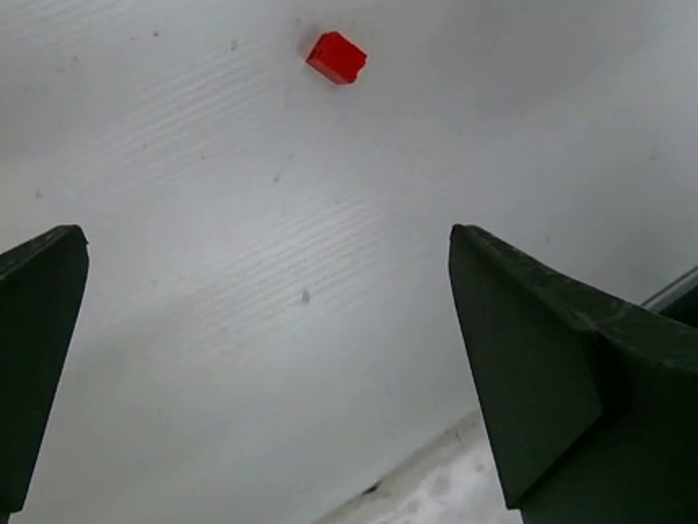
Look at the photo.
Are the gripper fingertips closer than 32 centimeters to the small red plastic brick located at (x=335, y=56)?
(A) No
(B) Yes
B

